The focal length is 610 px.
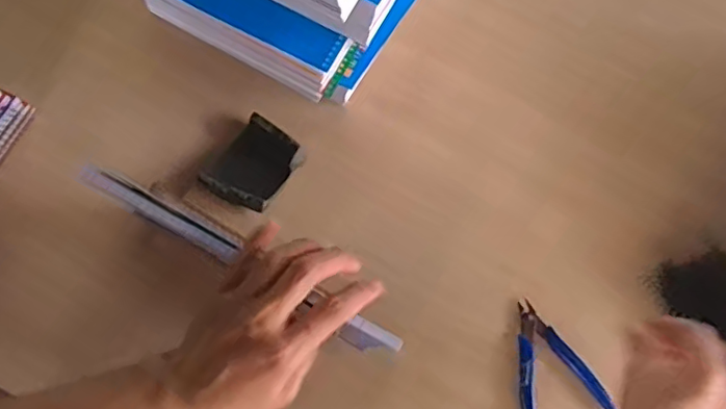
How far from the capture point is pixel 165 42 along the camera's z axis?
70.9 centimetres

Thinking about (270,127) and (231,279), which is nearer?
(231,279)

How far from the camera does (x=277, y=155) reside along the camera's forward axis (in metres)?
0.63

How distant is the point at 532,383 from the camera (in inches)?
25.23

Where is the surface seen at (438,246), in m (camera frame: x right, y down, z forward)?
(0.077, 0.043, 0.667)

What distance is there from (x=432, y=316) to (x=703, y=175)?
1.236ft

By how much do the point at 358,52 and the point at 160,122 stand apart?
0.833 ft

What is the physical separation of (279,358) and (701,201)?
585 mm

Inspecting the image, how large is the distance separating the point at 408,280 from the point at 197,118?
309 mm

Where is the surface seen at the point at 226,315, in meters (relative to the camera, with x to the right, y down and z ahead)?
(-0.088, 0.071, 0.389)

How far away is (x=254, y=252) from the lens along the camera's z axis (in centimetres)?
39.0

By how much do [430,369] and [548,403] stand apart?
11.4 centimetres

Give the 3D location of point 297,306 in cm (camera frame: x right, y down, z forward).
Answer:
(-4.2, 6.4, 39.1)

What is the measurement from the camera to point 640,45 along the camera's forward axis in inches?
32.76

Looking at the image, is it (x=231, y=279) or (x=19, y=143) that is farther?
(x=19, y=143)

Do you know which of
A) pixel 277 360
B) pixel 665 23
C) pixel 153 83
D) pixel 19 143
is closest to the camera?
pixel 277 360

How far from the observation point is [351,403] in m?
0.65

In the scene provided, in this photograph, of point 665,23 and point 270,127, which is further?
point 665,23

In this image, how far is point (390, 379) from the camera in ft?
2.14

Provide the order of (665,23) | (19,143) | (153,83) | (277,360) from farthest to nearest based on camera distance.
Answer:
(665,23) → (153,83) → (19,143) → (277,360)

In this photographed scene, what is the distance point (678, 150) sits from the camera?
0.80 meters

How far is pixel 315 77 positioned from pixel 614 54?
1.508ft

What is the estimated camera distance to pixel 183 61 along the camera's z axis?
0.71 m
